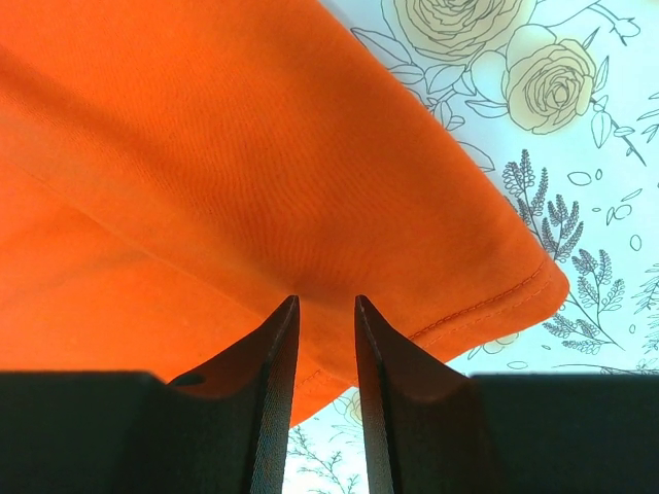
Camera distance of the point at 369,46? No need to be exact. ~116 mm
Compute the depth of the point at 287,49 in camera coordinates. No need to be exact. ~113 mm
Range to the point at 327,40? No need to be exact. ~111 mm
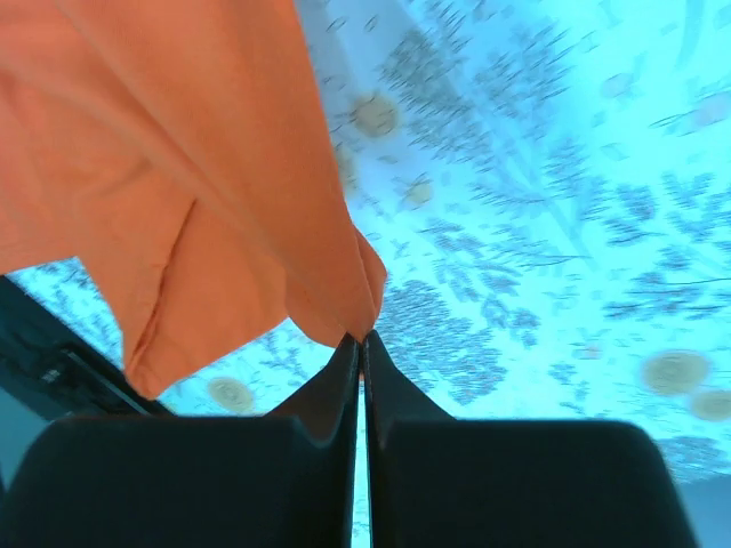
Camera distance of the point at 409,31? No need to be exact. ~193 mm
Compute the depth of the point at 459,153 in camera coordinates. No need to be exact. ~219 mm
Range to the point at 671,70? No need to be exact. ~186 mm
